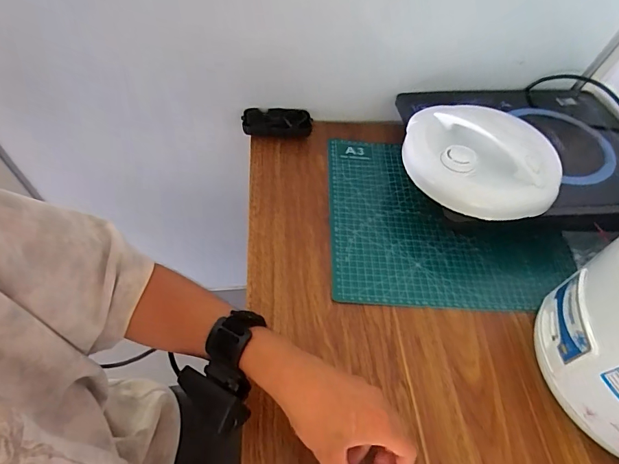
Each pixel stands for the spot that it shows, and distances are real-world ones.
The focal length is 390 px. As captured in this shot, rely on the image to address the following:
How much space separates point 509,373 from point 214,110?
0.550 meters

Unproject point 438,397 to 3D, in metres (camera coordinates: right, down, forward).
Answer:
(0.137, 0.177, 0.421)

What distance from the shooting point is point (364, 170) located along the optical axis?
62.9 centimetres

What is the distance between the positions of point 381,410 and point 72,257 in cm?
29.3

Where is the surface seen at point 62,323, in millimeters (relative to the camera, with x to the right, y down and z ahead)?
(-198, 73, 315)

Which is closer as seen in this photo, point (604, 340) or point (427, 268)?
point (604, 340)

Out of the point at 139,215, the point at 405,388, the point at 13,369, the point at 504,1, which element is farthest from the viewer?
the point at 139,215

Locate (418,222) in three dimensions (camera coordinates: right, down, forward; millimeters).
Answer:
(157, -13, 569)

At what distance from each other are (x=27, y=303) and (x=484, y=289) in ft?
1.604

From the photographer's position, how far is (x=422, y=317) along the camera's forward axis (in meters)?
0.475

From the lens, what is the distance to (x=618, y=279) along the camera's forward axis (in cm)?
35.5

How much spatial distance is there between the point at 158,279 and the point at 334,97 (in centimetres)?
46.4

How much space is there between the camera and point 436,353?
1.476ft

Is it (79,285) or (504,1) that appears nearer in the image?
(79,285)

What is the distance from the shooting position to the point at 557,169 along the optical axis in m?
0.513

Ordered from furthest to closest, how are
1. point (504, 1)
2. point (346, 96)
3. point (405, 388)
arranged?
point (346, 96)
point (504, 1)
point (405, 388)

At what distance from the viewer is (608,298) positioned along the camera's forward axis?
0.355 meters

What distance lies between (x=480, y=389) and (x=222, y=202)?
568 millimetres

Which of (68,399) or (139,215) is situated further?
(139,215)

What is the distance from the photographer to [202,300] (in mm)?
368

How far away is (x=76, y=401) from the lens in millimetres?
372

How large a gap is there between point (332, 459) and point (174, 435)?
0.842ft

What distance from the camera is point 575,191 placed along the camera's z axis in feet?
1.719
